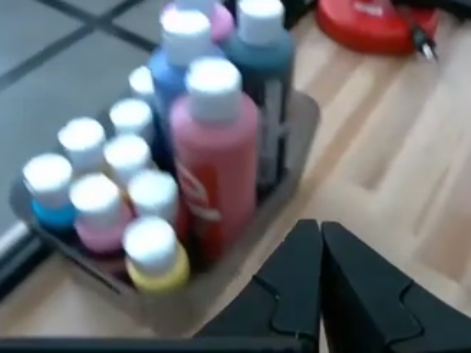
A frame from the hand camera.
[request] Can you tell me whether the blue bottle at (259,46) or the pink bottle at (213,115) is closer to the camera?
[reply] the pink bottle
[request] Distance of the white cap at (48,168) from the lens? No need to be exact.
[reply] 28 cm
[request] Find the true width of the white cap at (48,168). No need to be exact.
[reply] 3 cm
